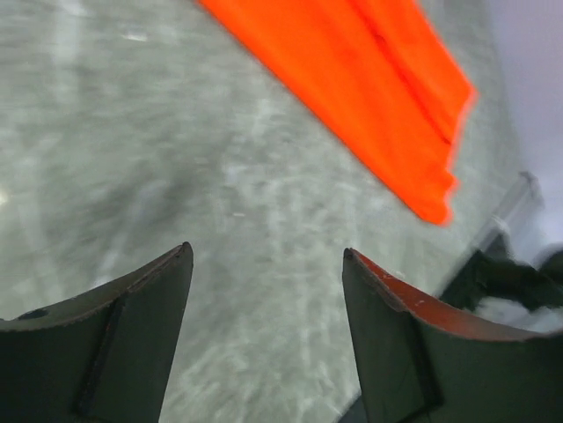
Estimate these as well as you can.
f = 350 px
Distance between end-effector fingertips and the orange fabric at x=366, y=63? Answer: Approx. 33.0 cm.
